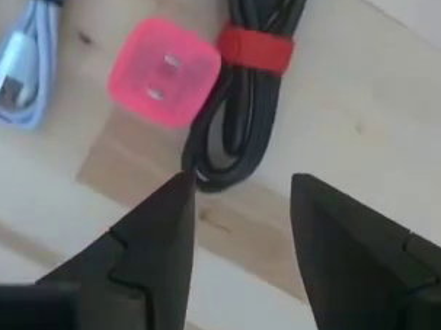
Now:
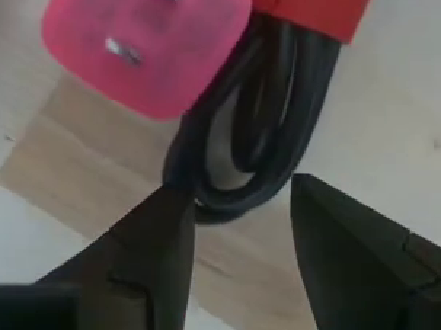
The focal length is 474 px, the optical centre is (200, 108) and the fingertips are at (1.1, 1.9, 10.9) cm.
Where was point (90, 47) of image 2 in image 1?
[135, 94]
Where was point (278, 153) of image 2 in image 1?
[250, 143]
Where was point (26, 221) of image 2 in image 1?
[95, 204]
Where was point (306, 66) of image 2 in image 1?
[259, 91]
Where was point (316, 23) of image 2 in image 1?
[262, 65]
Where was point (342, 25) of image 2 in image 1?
[279, 64]
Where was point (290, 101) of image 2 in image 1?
[252, 113]
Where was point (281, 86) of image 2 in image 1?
[246, 104]
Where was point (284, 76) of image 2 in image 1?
[247, 98]
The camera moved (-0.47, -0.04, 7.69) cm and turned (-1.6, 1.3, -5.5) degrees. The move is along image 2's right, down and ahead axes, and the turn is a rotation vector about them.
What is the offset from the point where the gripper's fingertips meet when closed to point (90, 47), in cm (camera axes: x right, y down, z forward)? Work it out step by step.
In image 1: (135, 94)
Lens distortion: small
With the camera's turn undone = (135, 94) rotated by (1.6, -1.3, 5.5) degrees = (126, 74)
Shift in x = 126 - 90 = 36 px
Pixels from centre = 126 - 200 = -74 px
Depth = (focal length * move right - pixels from centre * move ahead) / shift = (474 * (-0.47) - (-74) * 7.69) / 36 = (-222.78 - (-569.06)) / 36 = 346.28 / 36 = 9.6 cm
Right of the camera = (x - centre x) * depth / focal length = (90 - 200) * 9.6 / 474 = -2.2 cm
Down from the camera = (y - centre y) * depth / focal length = (47 - 108) * 9.6 / 474 = -1.2 cm
Offset = (right, down, depth) - fingertips = (-2.2, -1.2, 9.6) - (1.1, 1.9, 10.9) = (-3.3, -3.1, -1.3) cm
If I closed now, would that point be between the fingertips? no
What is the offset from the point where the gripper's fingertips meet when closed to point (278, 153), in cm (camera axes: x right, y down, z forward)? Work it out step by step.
In image 1: (250, 143)
Lens distortion: small
With the camera's turn undone = (250, 143) rotated by (1.6, -1.3, 5.5) degrees = (236, 134)
Shift in x = 236 - 278 = -42 px
Pixels from centre = 236 - 200 = 36 px
Depth = (focal length * move right - pixels from centre * move ahead) / shift = (474 * (-0.47) - 36 * 7.69) / (-42) = (-222.78 - 276.84) / (-42) = -499.62 / (-42) = 11.9 cm
Right of the camera = (x - centre x) * depth / focal length = (278 - 200) * 11.9 / 474 = 2.0 cm
Down from the camera = (y - centre y) * depth / focal length = (153 - 108) * 11.9 / 474 = 1.1 cm
Offset = (right, down, depth) - fingertips = (2.0, 1.1, 11.9) - (1.1, 1.9, 10.9) = (0.9, -0.8, 1.0) cm
If I closed now, would that point be between the fingertips? maybe
